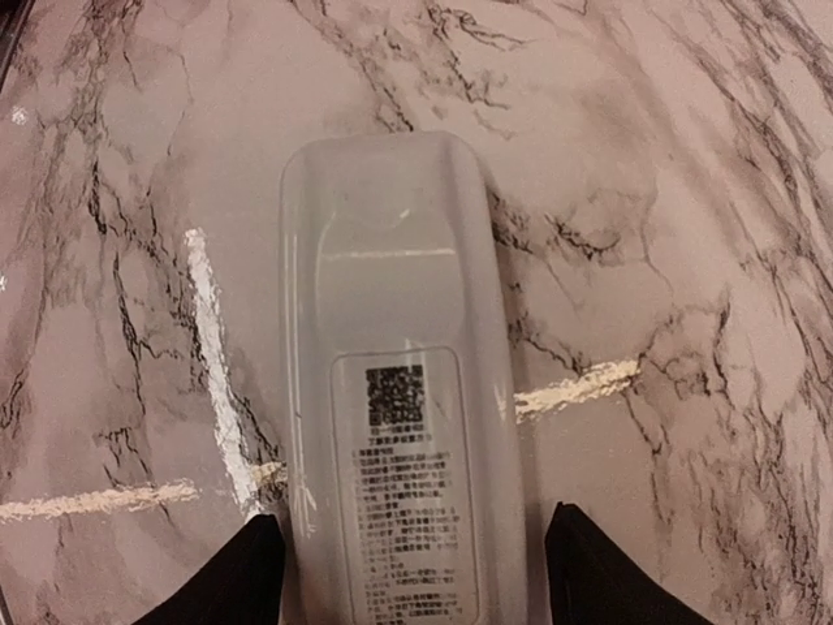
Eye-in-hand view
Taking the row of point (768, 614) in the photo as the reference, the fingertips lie above it.
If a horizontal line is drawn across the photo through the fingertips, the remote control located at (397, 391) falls above it.
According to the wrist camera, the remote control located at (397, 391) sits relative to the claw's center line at 1.4 inches up.
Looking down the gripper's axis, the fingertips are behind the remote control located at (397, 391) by 0.3 inches.
